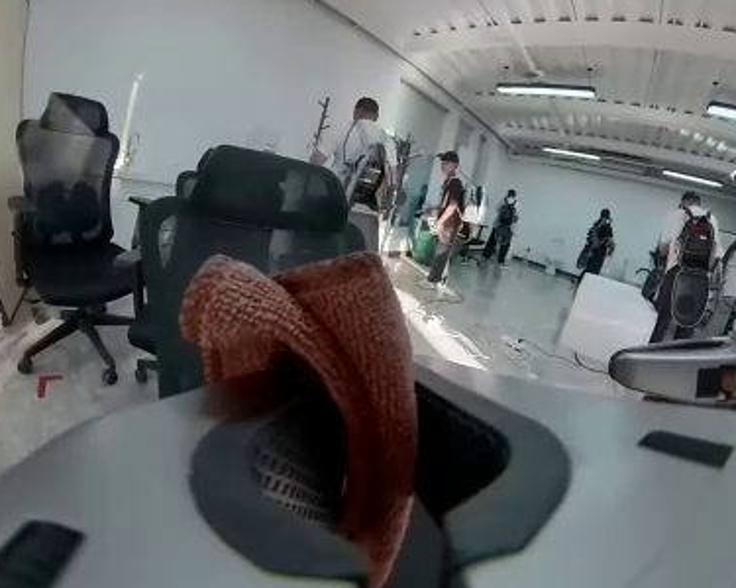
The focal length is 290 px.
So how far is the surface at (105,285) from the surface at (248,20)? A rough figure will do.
Going straight from the surface at (105,285) to the surface at (248,20) covers 2.3 metres.
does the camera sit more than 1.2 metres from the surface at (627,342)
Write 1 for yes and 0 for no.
1
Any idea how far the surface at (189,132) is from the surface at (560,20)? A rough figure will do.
The segment joining the surface at (189,132) and the surface at (560,20) has a length of 3.4 metres.
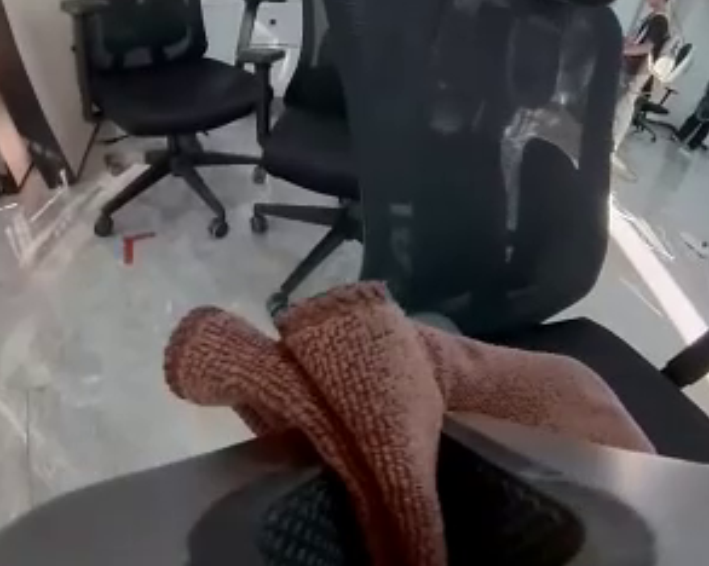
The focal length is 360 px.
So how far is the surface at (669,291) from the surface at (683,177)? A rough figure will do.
Going straight from the surface at (669,291) to the surface at (683,177) covers 2.4 metres.
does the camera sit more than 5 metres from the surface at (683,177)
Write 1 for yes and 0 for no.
0
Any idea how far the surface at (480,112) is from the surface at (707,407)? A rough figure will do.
The segment joining the surface at (480,112) and the surface at (707,407) has a length of 1.4 metres.
